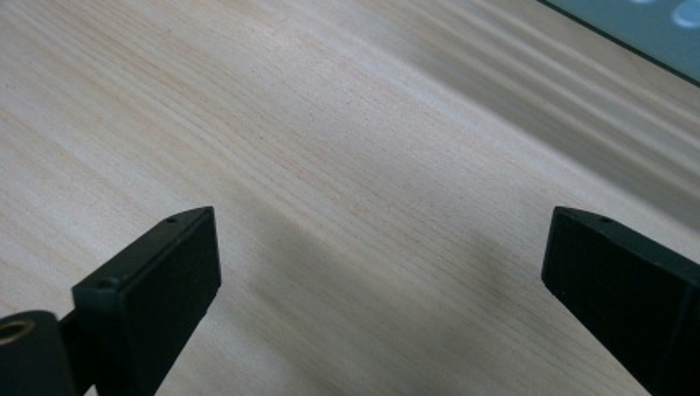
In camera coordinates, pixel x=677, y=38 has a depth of 110 millimetres.
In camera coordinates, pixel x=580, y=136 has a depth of 119 millimetres.
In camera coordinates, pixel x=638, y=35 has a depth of 116 millimetres.
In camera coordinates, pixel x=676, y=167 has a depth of 116 millimetres.
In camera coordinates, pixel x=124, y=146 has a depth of 123 millimetres.
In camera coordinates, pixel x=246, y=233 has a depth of 116 millimetres.
